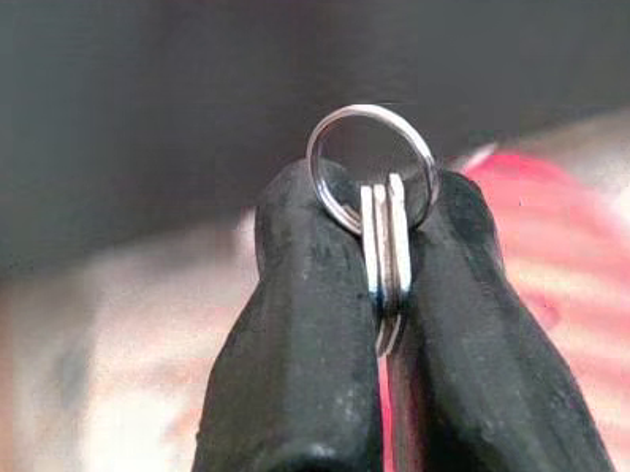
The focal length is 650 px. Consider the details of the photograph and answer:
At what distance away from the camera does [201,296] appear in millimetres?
972

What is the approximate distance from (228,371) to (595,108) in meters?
0.986

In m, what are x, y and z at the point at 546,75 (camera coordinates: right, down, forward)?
(0.307, -0.213, 0.829)

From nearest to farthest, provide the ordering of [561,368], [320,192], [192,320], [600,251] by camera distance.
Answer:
[561,368], [320,192], [600,251], [192,320]

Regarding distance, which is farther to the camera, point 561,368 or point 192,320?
point 192,320

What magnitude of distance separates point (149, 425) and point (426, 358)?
84.5 cm

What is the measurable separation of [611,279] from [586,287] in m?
0.024

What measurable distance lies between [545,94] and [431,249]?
85.8 centimetres

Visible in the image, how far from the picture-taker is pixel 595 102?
0.922 m

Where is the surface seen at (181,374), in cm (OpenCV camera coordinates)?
(-18.2, 18.6, 89.3)

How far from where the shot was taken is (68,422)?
0.838 meters

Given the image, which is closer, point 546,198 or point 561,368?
point 561,368

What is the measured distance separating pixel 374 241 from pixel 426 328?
0.053 feet

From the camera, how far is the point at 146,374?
888 mm

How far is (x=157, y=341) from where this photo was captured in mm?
919

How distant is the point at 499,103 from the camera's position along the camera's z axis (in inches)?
32.74

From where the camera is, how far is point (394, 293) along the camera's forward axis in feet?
0.246

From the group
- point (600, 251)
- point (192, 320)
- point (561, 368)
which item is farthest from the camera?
point (192, 320)

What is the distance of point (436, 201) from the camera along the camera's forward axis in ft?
0.281

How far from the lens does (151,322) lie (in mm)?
935

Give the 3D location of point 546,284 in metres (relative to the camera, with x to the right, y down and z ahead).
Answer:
(0.170, 0.035, 0.472)
